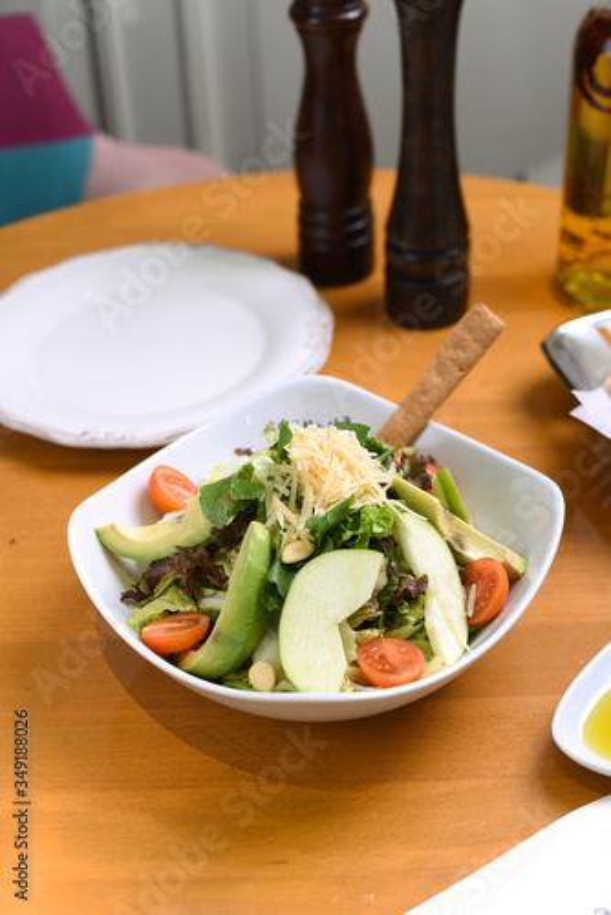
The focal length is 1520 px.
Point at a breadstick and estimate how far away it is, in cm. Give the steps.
Location: (443, 374)
Opposite edges: (386, 443), (493, 312)
Apparent span = √((493 − 386)² + (443 − 312)²) = 169 px
Actual span ≈ 9.2 cm
Depth = focal length × actual span ÷ apparent span = 1520 × 9.2 ÷ 169 = 82.7 cm
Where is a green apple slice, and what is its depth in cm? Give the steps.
Location: (439, 584)
Opposite edges: (412, 513), (458, 657)
Apparent span = √((458 − 412)² + (657 − 513)²) = 151 px
Actual span ≈ 7.2 cm
Depth = focal length × actual span ÷ apparent span = 1520 × 7.2 ÷ 151 = 72.5 cm
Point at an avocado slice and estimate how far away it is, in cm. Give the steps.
Location: (236, 612)
Opposite edges: (209, 679), (267, 529)
Apparent span = √((267 − 209)² + (679 − 529)²) = 161 px
Actual span ≈ 7.4 cm
Depth = focal length × actual span ÷ apparent span = 1520 × 7.4 ÷ 161 = 69.9 cm
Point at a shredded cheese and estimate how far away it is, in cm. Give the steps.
Location: (321, 478)
Opposite edges: (269, 509), (366, 451)
Apparent span = √((366 − 269)² + (509 − 451)²) = 113 px
Actual span ≈ 5.5 cm
Depth = focal length × actual span ÷ apparent span = 1520 × 5.5 ÷ 113 = 74.0 cm
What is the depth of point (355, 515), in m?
0.720
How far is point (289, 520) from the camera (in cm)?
72.2
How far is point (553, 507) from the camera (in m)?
0.752
